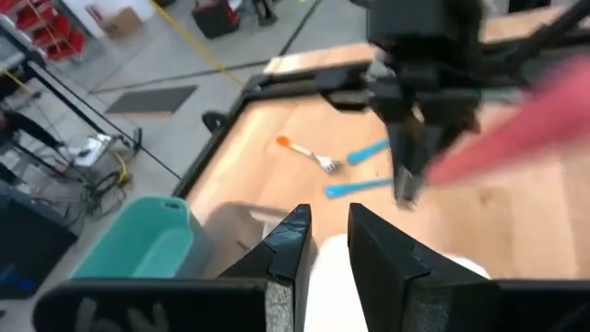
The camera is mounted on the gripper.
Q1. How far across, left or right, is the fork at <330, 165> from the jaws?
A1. Right by 39 millimetres.

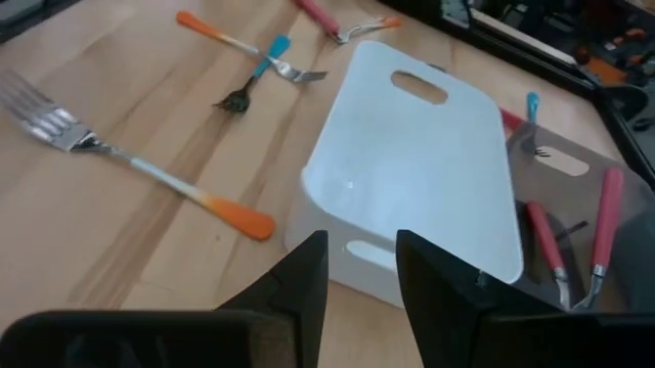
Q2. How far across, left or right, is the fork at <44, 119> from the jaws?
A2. Left by 209 millimetres.

